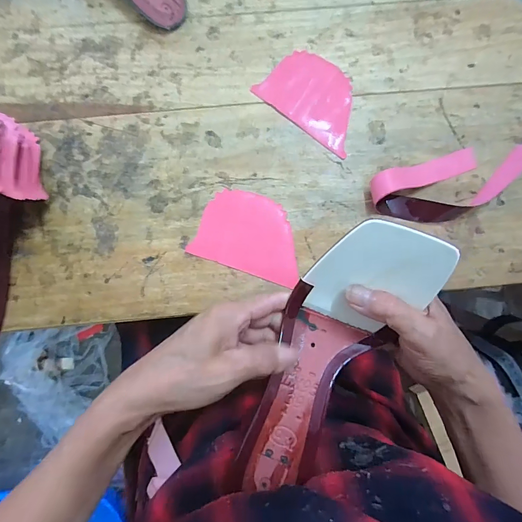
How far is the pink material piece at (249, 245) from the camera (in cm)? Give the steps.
Edge pixels: (189, 242), (298, 280)
Actual span ≈ 13.0 cm
Span in pixels = √((298 − 189)² + (280 − 242)²) = 115 px
Focal length ≈ 330 px
Depth = focal length × actual span ÷ span in pixels = 330 × 13.0 ÷ 115 = 37.3 cm
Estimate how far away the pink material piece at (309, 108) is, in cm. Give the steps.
Edge pixels: (251, 87), (346, 157)
Actual span ≈ 14.2 cm
Span in pixels = √((346 − 251)² + (157 − 87)²) = 118 px
Depth = focal length × actual span ÷ span in pixels = 330 × 14.2 ÷ 118 = 39.7 cm
